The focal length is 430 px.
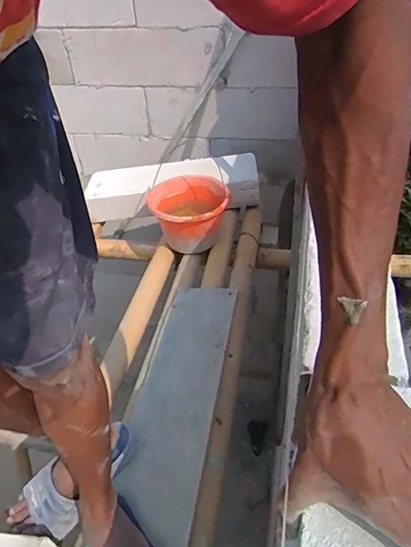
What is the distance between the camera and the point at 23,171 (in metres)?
0.373

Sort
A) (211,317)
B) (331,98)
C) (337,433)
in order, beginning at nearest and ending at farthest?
(331,98) → (337,433) → (211,317)

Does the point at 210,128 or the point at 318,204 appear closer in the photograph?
the point at 318,204

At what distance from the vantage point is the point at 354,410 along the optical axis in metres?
0.298

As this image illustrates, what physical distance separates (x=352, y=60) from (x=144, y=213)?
131.9 centimetres

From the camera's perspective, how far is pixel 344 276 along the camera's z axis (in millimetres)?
288

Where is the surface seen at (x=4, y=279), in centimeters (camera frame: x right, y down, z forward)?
(-17.9, 0.5, 38.2)

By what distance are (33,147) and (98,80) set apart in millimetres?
1401

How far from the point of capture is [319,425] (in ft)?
1.000

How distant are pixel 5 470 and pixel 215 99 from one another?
2.291 meters

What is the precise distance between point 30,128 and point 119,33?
4.602 ft

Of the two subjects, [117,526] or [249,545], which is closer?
[117,526]

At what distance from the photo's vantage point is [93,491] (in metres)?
0.622

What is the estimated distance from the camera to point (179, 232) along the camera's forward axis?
1198 mm

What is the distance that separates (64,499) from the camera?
29.34 inches

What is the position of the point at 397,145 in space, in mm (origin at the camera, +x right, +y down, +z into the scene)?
(118, -79, 262)

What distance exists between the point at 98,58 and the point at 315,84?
5.003ft

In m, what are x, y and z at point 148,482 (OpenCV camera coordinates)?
(-0.107, 0.390, 0.798)

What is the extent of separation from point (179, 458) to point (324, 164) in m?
0.710

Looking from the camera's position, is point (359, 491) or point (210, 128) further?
point (210, 128)

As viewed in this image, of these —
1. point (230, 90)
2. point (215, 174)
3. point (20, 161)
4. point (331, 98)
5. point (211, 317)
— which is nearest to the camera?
point (331, 98)

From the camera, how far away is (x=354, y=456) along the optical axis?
297mm

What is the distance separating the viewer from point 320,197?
0.298 meters
